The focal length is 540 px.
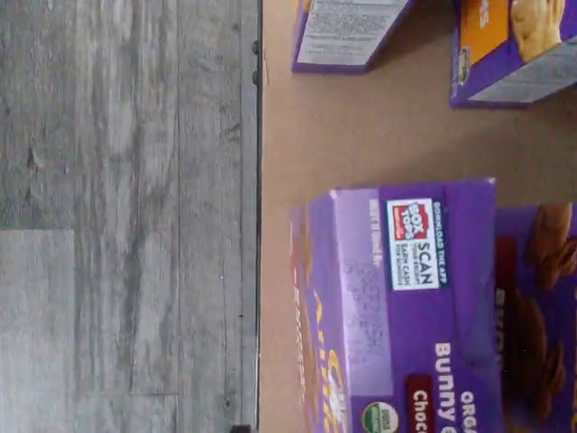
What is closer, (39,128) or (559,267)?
(559,267)

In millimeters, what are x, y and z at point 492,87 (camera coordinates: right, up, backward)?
(108, 77, -302)

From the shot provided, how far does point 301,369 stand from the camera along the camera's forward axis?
0.281 m

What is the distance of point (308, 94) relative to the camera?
35.1 cm

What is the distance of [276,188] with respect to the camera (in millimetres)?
350

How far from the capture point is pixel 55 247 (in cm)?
40.4

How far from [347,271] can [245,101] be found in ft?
0.963

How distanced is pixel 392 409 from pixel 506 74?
0.656 ft

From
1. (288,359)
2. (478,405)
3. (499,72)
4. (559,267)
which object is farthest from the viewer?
(288,359)

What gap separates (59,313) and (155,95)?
17.7 cm

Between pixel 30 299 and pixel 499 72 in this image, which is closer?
pixel 499 72

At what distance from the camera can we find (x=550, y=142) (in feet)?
1.182

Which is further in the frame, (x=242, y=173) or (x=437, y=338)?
(x=242, y=173)

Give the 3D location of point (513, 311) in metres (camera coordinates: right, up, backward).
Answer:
(0.107, -0.042, -0.269)

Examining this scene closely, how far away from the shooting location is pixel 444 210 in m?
0.149

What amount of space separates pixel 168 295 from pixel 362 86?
208mm

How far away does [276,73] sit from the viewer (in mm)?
350

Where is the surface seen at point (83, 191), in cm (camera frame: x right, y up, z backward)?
(-15.8, 2.6, -40.6)

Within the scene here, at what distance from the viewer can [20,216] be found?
1.321ft

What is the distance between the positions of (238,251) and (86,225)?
114 mm

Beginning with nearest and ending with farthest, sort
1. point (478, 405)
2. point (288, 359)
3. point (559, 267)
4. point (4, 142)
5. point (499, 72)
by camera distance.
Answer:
point (478, 405) → point (559, 267) → point (499, 72) → point (288, 359) → point (4, 142)

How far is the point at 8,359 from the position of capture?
40.2cm

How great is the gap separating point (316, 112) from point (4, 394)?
1.002ft
